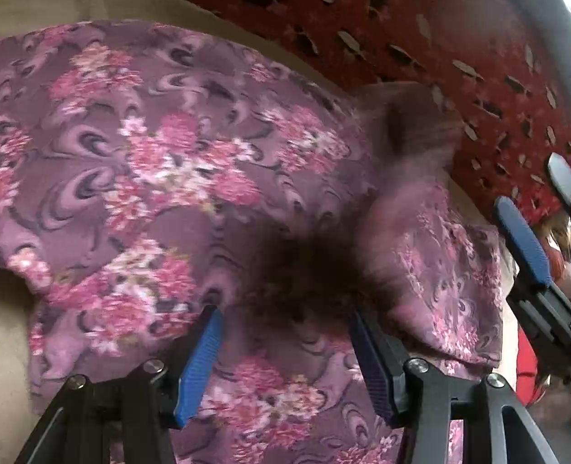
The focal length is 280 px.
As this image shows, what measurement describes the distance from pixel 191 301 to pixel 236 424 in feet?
0.200

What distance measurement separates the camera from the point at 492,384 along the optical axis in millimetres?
59

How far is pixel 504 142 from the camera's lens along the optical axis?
313 millimetres

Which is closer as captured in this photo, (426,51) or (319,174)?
(319,174)

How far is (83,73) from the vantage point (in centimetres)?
10.9

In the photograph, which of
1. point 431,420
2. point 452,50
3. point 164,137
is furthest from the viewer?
point 452,50

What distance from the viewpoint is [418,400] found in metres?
0.059

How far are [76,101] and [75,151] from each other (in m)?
0.034

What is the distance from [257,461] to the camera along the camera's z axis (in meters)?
0.100

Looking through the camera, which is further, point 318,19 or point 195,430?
point 318,19

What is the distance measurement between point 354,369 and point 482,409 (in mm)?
99

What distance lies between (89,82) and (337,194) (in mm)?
173

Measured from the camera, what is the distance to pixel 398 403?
63 millimetres

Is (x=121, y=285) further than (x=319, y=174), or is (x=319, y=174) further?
(x=319, y=174)

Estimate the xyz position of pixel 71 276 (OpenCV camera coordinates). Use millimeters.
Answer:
(-85, 17, 85)

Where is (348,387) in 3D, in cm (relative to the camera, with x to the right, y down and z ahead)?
(3.6, 8.9, 14.0)

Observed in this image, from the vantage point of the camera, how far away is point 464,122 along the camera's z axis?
0.311 meters

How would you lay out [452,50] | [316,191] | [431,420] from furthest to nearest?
[452,50] → [316,191] → [431,420]

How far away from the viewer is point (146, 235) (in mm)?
109

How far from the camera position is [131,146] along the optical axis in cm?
11.6

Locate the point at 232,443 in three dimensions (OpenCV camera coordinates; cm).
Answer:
(-2.5, 9.6, 9.8)

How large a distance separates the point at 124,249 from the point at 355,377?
5.51 inches

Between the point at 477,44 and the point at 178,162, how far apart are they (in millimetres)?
360
